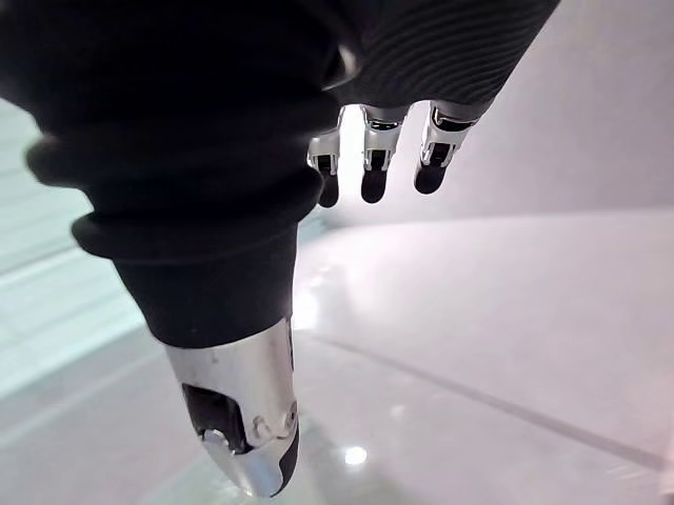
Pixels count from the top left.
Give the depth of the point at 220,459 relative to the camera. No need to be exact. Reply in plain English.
From the viewpoint of this photo, the point at 220,459 is 0.10 m away.
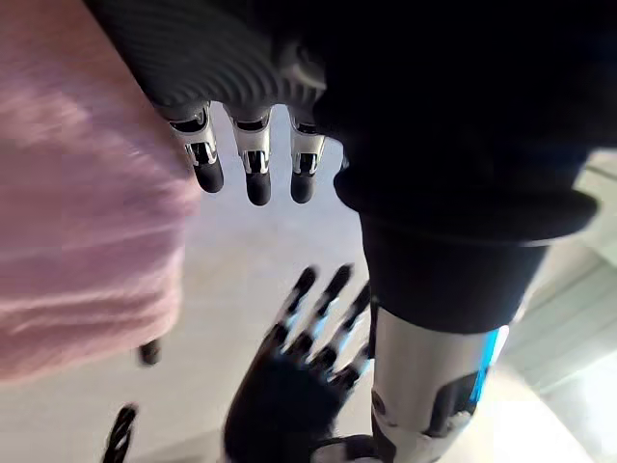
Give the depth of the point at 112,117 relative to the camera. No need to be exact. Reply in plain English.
From the viewpoint of this photo, the point at 112,117 is 0.14 m away.
